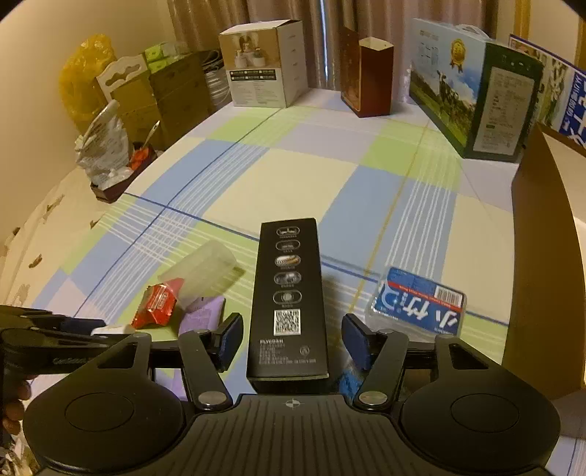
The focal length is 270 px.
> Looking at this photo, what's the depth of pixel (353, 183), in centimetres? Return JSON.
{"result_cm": 34.2}
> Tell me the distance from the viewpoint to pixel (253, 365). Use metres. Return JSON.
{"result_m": 0.116}
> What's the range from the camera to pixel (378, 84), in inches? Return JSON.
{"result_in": 15.8}
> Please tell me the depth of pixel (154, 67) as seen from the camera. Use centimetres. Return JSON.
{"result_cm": 100.6}
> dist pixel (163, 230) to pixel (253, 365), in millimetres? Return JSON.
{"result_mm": 278}
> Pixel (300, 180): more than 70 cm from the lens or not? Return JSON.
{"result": false}
